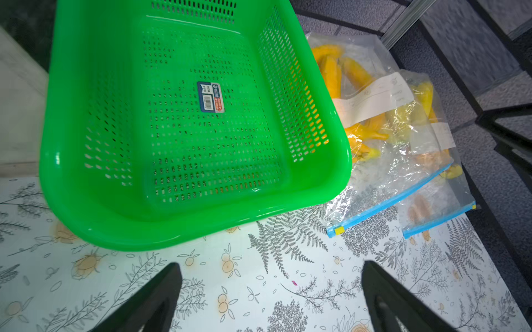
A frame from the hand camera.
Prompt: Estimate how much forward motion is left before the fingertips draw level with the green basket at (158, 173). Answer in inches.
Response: 5.2 inches

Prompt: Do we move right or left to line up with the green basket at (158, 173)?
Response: left

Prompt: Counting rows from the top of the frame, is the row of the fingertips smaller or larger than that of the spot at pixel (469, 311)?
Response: smaller

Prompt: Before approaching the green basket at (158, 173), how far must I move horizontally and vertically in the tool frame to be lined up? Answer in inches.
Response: 5.2 inches to the left; 0.9 inches down

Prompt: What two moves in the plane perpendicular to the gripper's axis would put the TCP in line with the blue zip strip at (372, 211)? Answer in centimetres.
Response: 16.0 centimetres to the right; 10.4 centimetres down

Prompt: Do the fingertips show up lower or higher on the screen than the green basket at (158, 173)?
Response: lower

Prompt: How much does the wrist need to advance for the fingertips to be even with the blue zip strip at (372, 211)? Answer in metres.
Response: 0.165 metres

